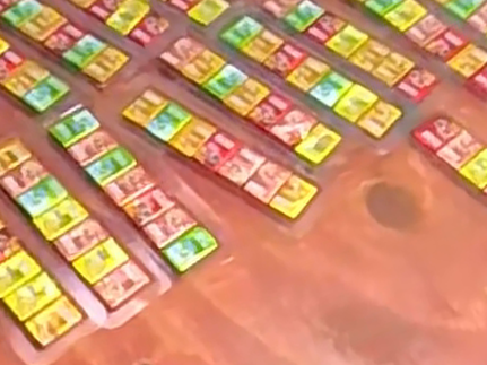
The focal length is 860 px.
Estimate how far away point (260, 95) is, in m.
0.498
